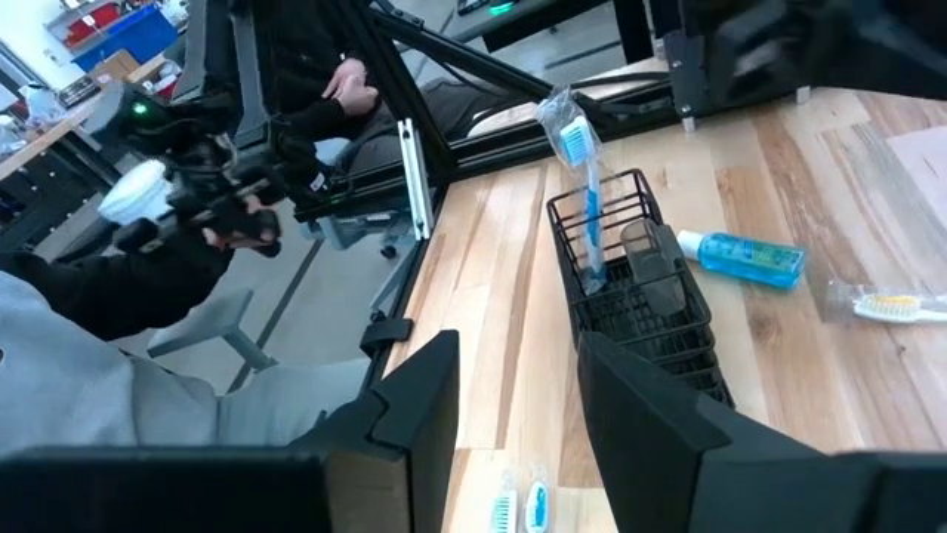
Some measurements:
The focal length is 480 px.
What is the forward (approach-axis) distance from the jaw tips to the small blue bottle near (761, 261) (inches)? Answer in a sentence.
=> The approach depth from the fingertips to the small blue bottle near (761, 261) is about 9.3 in.
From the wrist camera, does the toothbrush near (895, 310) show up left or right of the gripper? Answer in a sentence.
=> With the gripper as reference, the toothbrush near (895, 310) sits to the right.
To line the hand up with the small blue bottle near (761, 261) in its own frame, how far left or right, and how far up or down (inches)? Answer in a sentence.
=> The sideways and vertical offset from the gripper's axis to the small blue bottle near (761, 261) is 7.9 in right and 2.5 in down.
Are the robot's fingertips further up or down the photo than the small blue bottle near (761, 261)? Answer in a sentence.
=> In the photo, the robot's fingertips appear further down.
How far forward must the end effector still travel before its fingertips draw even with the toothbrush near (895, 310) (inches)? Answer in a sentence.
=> Along where the gripper points, the separation between its tips and the toothbrush near (895, 310) is 6.8 in.
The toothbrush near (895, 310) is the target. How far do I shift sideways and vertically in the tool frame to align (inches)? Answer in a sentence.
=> In the gripper's own frame, pointing the fingers straight at the toothbrush near (895, 310) calls for a shift of 9.9 in right and 2.9 in down.
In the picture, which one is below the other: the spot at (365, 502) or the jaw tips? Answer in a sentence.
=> In the picture, the spot at (365, 502) is below the jaw tips.
